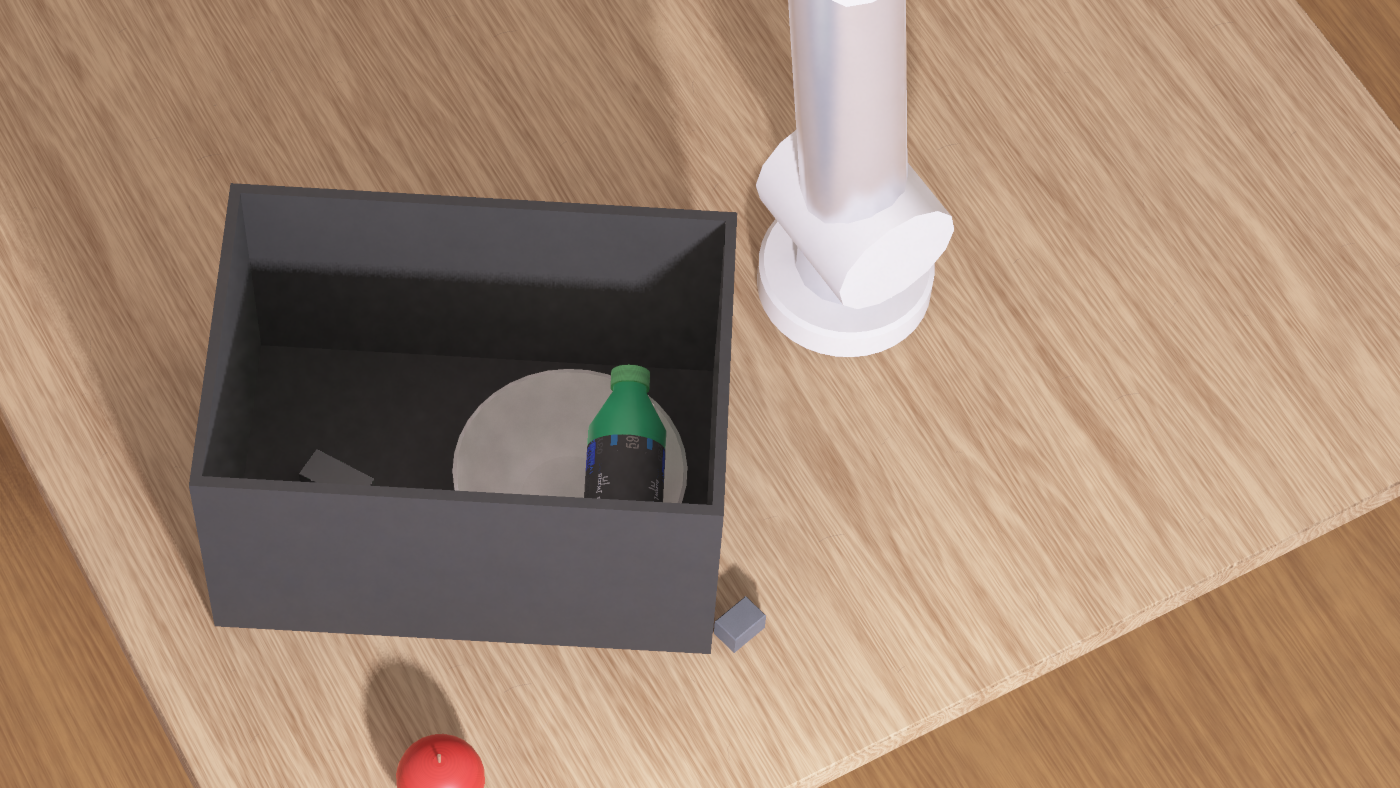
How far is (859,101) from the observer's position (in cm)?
246.5

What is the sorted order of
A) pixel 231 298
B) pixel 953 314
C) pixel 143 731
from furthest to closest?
pixel 143 731, pixel 953 314, pixel 231 298

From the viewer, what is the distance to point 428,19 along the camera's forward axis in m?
2.899

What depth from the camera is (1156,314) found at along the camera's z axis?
277.5 cm

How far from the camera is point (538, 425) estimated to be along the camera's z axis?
2.675 meters

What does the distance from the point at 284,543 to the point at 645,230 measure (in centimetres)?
35.9

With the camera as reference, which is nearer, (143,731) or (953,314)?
(953,314)

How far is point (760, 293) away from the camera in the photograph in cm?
275.5

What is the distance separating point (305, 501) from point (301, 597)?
0.494ft

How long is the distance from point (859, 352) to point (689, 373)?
5.44 inches

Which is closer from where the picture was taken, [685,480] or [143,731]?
[685,480]

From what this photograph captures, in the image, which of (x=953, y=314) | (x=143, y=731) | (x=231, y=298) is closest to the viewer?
(x=231, y=298)

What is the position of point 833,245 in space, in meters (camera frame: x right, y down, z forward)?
(0.103, -0.115, 2.628)

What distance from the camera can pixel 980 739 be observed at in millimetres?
3271

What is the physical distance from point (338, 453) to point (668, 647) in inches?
12.20

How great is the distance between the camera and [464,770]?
2.482 meters

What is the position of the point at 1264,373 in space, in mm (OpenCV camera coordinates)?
(457, -17, 2750)

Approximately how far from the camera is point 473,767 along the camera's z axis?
248.8 centimetres

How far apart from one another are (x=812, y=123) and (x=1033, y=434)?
357mm

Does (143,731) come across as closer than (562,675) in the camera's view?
No

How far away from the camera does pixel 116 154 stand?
2.815m

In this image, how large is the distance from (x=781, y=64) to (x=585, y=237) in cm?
39.2

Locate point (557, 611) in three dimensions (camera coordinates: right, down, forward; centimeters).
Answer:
(-10.7, 16.3, 255.0)
